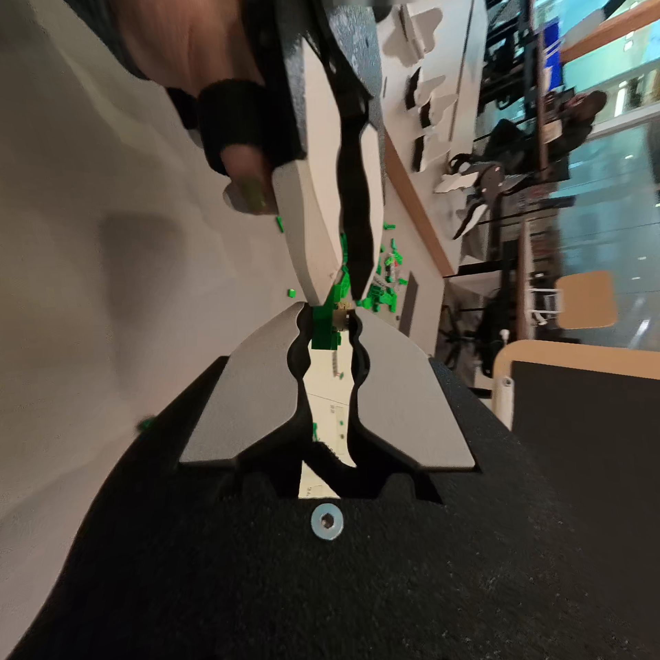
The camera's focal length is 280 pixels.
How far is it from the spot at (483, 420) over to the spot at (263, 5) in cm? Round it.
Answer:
14 cm
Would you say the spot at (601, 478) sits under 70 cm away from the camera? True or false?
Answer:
True
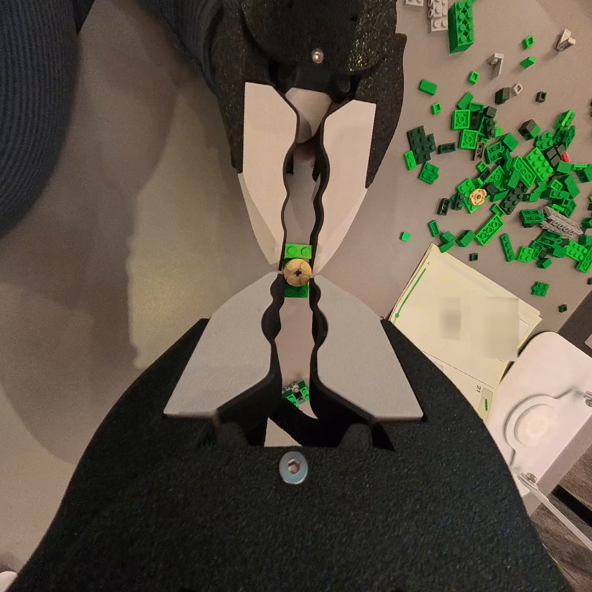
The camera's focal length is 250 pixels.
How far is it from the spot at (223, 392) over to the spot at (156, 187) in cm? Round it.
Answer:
22 cm
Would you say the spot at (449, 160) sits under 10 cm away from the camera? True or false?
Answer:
False
